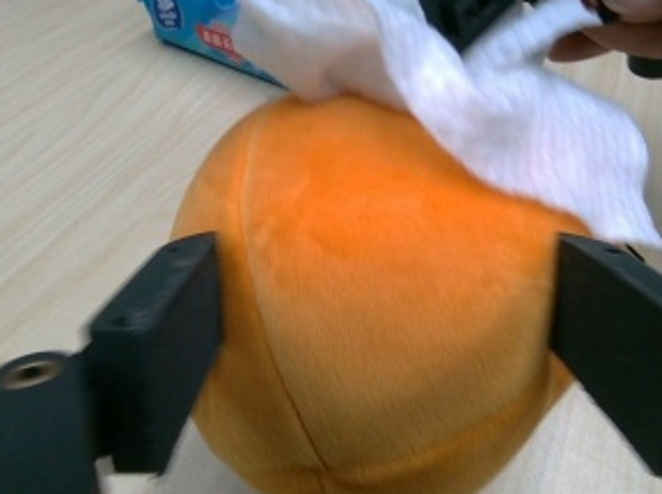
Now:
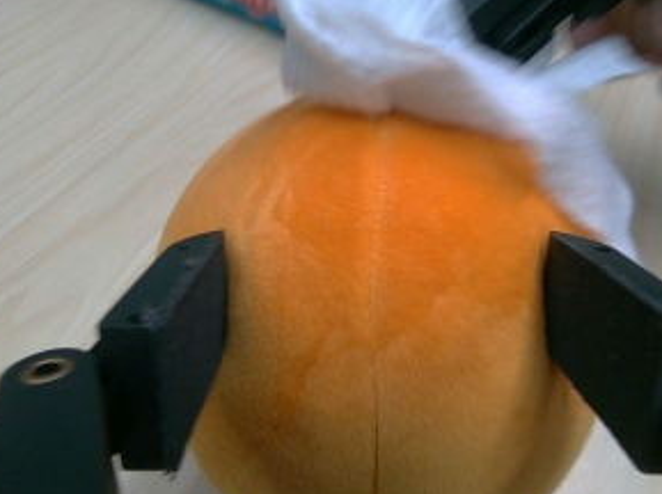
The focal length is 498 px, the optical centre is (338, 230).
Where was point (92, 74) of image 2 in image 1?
[76, 129]
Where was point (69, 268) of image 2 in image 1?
[49, 330]
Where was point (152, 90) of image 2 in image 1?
[133, 142]
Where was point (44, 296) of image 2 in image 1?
hidden
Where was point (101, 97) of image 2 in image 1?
[84, 152]
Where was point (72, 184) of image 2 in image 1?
[53, 242]
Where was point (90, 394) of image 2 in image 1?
on the gripper
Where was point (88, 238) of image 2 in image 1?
[68, 298]
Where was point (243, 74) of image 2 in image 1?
[223, 121]
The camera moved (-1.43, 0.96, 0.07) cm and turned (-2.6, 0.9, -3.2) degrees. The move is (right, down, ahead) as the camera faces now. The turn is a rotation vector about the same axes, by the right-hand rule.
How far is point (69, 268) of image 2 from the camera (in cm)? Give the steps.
Match in image 1: (49, 330)
Lens distortion: small
Without the rotation = (49, 330) rotated by (2.6, -0.9, 3.2) degrees = (36, 291)
Shift in x = 36 - 69 = -33 px
Pixels from centre = 36 - 338 = -302 px
Depth = (focal length × move right - pixels from centre × move ahead) / shift = (498 × (-1.43) - (-302) × 0.07) / (-33) = (-712.14 - (-21.14)) / (-33) = -691 / (-33) = 20.9 cm
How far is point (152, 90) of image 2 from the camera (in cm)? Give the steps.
Match in image 1: (133, 142)
Lens distortion: small
Without the rotation = (133, 142) rotated by (2.6, -0.9, 3.2) degrees = (128, 106)
Shift in x = 128 - 152 = -24 px
Pixels from centre = 128 - 338 = -210 px
Depth = (focal length × move right - pixels from centre × move ahead) / shift = (498 × (-1.43) - (-210) × 0.07) / (-24) = (-712.14 - (-14.7)) / (-24) = -697.44 / (-24) = 29.1 cm
